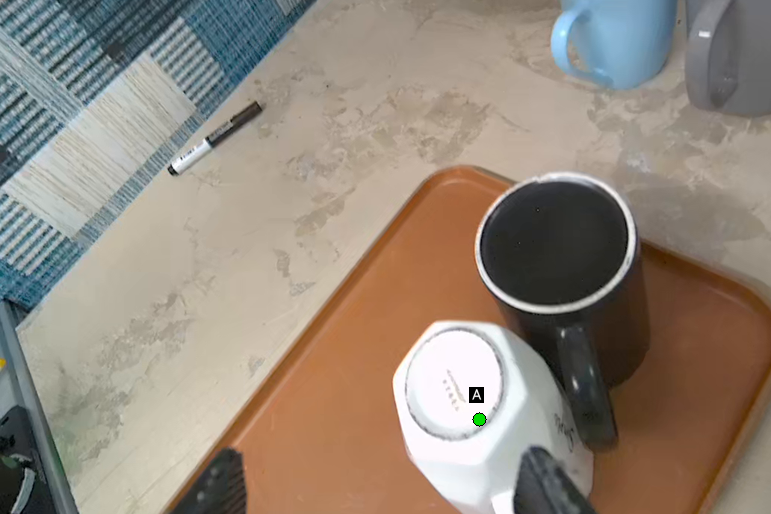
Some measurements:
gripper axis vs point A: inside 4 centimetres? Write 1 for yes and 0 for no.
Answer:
0
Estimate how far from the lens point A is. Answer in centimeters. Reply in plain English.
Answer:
Close to 20.8 centimetres.
